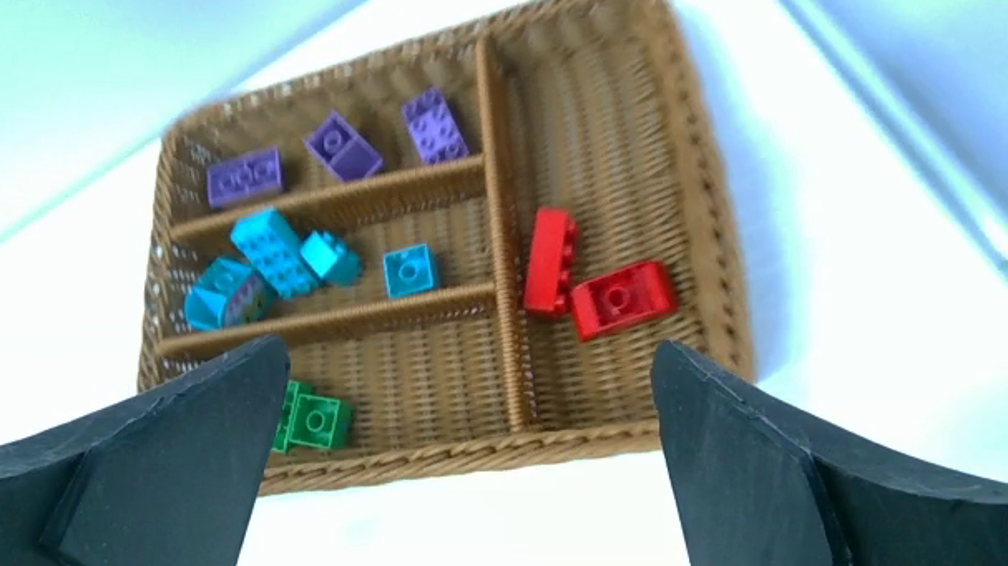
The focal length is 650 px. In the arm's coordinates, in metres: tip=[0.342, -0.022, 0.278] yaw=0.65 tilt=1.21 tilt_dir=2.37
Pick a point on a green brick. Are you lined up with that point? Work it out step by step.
Green brick: pixel (319, 425)
Where the gripper would land, going straight down: (627, 426)
Gap right in the image ≈ -0.214 m
Gap up in the image ≈ 0.008 m
Image right, in the arm's axes = (cos(yaw), sin(yaw)) = (cos(0.65), sin(0.65)) = (0.796, 0.605)
Image up, in the arm's axes = (-sin(yaw), cos(yaw)) = (-0.605, 0.796)
Move = gap right * image right + gap up * image up = -0.214 * (0.796, 0.605) + 0.008 * (-0.605, 0.796) = (-0.175, -0.123) m
New position = tip + move = (0.342, -0.022) + (-0.175, -0.123) = (0.167, -0.145) m
Distance to move = sqrt((-0.175)^2 + (-0.123)^2) = 0.214 m
Lined up (within 0.02 m)? 0.214 >= 0.02, so no
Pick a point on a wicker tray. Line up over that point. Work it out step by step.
Wicker tray: pixel (570, 87)
Where the gripper would land, going straight down: (627, 426)
Gap right in the image ≈ -0.036 m
Gap up in the image ≈ 0.241 m
Image right, in the arm's axes = (cos(yaw), sin(yaw)) = (cos(0.65), sin(0.65)) = (0.796, 0.605)
Image up, in the arm's axes = (-sin(yaw), cos(yaw)) = (-0.605, 0.796)
Move = gap right * image right + gap up * image up = -0.036 * (0.796, 0.605) + 0.241 * (-0.605, 0.796) = (-0.174, 0.170) m
New position = tip + move = (0.342, -0.022) + (-0.174, 0.170) = (0.168, 0.148) m
Distance to move = sqrt((-0.174)^2 + 0.170^2) = 0.243 m
Lined up before the move (within 0.02 m)? 0.243 >= 0.02, so no
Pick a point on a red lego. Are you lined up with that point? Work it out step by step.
Red lego: pixel (633, 294)
Where the gripper would land, going straight down: (627, 426)
Gap right in the image ≈ 0.002 m
Gap up in the image ≈ 0.080 m
Image right, in the arm's axes = (cos(yaw), sin(yaw)) = (cos(0.65), sin(0.65)) = (0.796, 0.605)
Image up, in the arm's axes = (-sin(yaw), cos(yaw)) = (-0.605, 0.796)
Move = gap right * image right + gap up * image up = 0.002 * (0.796, 0.605) + 0.080 * (-0.605, 0.796) = (-0.047, 0.065) m
New position = tip + move = (0.342, -0.022) + (-0.047, 0.065) = (0.295, 0.043) m
Distance to move = sqrt((-0.047)^2 + 0.065^2) = 0.080 m
Lined up (within 0.02 m)? 0.080 >= 0.02, so no
